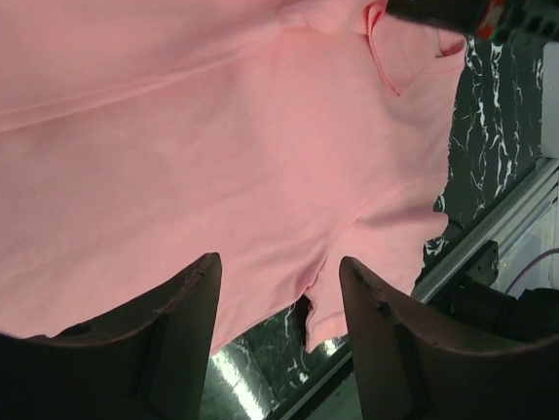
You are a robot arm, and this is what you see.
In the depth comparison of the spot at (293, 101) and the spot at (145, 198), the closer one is the spot at (145, 198).
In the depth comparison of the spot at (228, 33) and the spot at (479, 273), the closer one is the spot at (228, 33).
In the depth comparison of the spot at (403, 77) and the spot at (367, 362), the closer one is the spot at (367, 362).
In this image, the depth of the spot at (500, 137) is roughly 47.1 cm.
